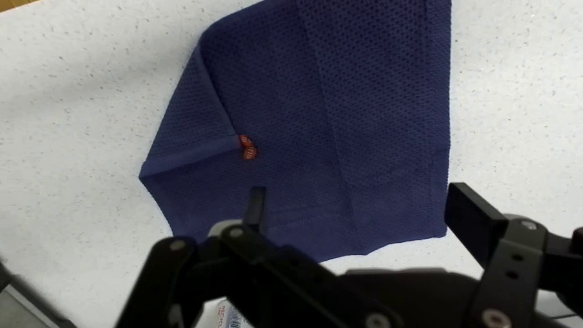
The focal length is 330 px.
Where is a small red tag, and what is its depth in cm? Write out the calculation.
Pixel: (249, 151)
Opposite edges: (245, 134), (251, 159)
Size in the image = sqrt((251 - 245)**2 + (159 - 134)**2) = 26 px
Real size ~ 2.9 cm
Distance from the camera = focal length * real size / size in the image = 330 * 2.9 / 26 = 36.8 cm
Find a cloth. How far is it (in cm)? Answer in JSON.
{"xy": [373, 114], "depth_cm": 34.6}
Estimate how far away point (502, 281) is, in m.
0.08
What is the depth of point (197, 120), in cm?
33.2
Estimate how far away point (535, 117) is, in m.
0.35
